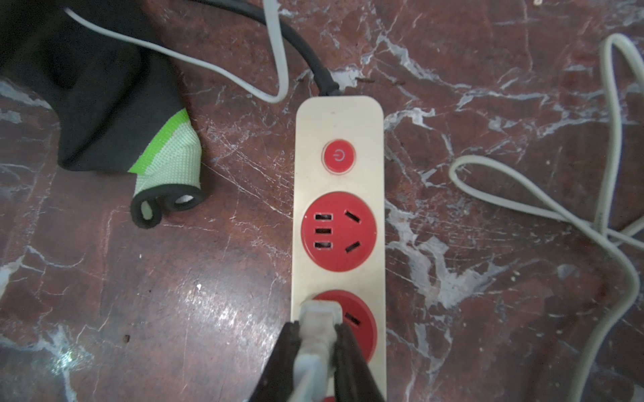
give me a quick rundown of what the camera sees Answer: A pale power strip with red socket faces lies on a reddish-brown, marble-patterned surface, with the gripper reaching in at the bottom. There's a dark fabric item with a green band at the upper left. Pale cables lie loose on the right and near the top.
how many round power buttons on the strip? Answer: There is one.
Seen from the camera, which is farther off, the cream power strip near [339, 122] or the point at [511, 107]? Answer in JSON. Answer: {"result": "point at [511, 107]"}
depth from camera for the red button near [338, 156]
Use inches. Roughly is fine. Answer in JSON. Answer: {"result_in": 5}
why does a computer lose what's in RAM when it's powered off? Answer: Ordinary RAM is volatile, so it needs constant power to hold its data.
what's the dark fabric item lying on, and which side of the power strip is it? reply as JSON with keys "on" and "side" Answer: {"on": "marble-patterned surface", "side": "left"}
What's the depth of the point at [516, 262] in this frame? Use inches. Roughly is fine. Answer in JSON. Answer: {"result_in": 5}
